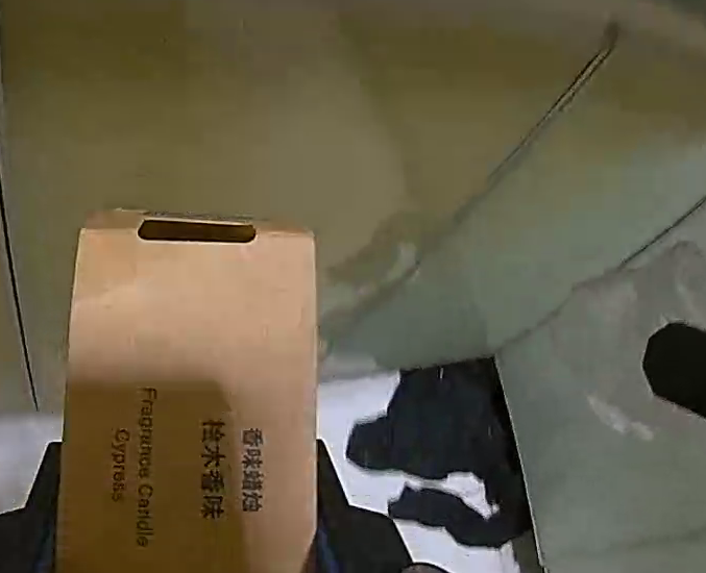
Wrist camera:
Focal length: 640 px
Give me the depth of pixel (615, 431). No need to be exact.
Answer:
73 centimeters
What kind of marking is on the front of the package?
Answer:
Printed Chinese and English text
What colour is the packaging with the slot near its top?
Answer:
Light brown
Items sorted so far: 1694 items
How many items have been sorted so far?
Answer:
1694 items
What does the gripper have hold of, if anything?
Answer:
It is holding a fragrance candle box.
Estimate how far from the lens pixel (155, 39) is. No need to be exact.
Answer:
25 centimeters
